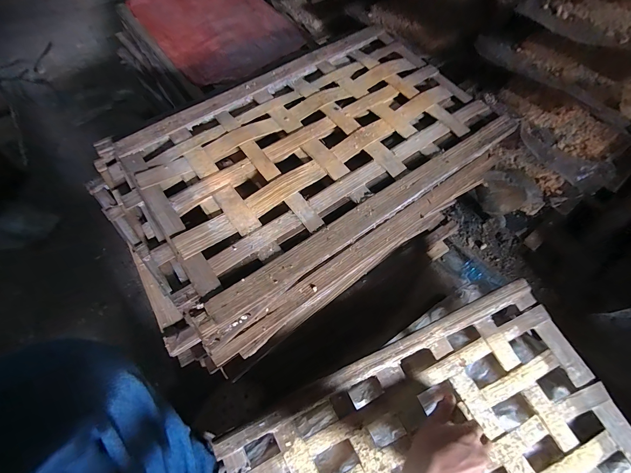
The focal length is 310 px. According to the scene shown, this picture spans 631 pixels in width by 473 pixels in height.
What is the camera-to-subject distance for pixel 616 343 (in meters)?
0.628

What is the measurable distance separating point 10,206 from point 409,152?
3.724 feet

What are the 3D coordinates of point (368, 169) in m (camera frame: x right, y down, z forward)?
(0.077, -0.096, 0.444)

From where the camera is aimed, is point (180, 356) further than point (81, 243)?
No

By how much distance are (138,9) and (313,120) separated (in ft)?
2.767

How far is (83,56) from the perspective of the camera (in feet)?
4.638

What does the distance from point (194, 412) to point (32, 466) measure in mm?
435

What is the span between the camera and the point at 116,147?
0.471 m

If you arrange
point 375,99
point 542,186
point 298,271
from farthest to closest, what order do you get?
point 542,186 > point 375,99 > point 298,271

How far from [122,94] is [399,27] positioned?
3.495ft

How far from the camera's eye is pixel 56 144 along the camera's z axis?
1020mm

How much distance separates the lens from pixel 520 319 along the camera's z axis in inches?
19.57

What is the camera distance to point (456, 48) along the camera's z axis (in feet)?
2.293

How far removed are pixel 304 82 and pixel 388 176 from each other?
0.240 meters

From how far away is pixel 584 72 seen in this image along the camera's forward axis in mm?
518

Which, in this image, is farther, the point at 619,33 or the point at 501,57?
the point at 501,57

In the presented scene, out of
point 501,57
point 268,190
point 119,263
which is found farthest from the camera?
point 119,263

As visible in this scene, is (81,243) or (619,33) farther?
(81,243)

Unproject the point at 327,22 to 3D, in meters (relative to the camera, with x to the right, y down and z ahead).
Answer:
(0.038, -0.679, 0.969)

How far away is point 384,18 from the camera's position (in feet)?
2.549

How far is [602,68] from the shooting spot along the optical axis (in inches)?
20.27

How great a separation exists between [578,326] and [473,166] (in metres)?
0.482

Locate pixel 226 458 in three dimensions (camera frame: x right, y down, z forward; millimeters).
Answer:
(-120, 301, 415)
